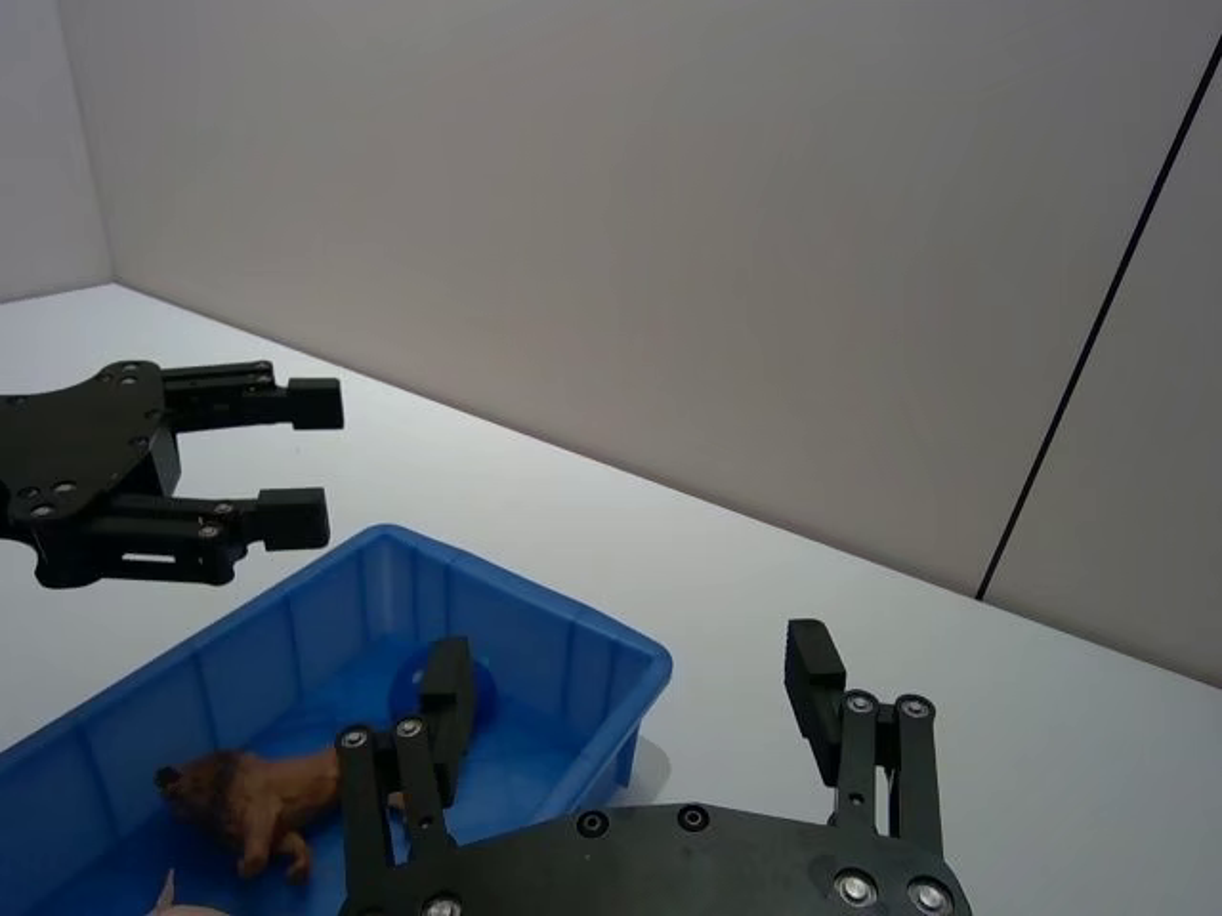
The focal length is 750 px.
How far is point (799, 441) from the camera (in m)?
0.544
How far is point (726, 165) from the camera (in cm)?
49.6
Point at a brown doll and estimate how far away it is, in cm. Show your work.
Pixel: (256, 802)
Edges: (246, 752), (249, 876)
Span in the image = √((249 − 246)² + (876 − 752)²) = 124 px
Actual span ≈ 4.7 cm
Depth = focal length × actual span / span in the image = 750 × 4.7 / 124 = 28.4 cm
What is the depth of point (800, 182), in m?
0.477
